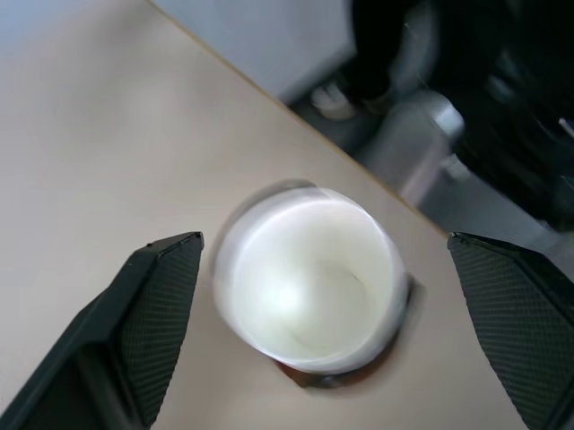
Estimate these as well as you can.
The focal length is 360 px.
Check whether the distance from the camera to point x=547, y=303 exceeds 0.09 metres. No
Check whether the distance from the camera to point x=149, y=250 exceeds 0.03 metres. Yes
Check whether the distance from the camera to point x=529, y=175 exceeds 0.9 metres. No
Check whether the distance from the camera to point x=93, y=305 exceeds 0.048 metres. Yes
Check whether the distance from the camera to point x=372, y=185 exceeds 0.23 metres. Yes
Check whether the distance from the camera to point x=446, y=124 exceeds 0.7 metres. No
